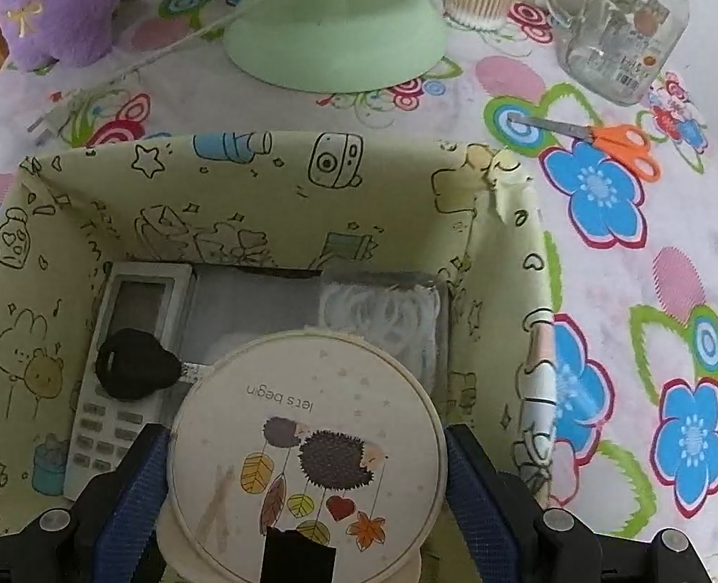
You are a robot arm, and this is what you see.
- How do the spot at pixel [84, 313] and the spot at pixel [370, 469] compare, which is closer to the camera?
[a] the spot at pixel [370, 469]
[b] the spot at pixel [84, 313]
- a
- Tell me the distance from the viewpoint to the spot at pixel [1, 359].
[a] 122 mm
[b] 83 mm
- a
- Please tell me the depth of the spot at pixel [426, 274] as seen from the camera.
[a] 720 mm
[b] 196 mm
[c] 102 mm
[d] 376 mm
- b
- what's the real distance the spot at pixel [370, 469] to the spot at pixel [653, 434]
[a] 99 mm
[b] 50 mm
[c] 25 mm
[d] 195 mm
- d
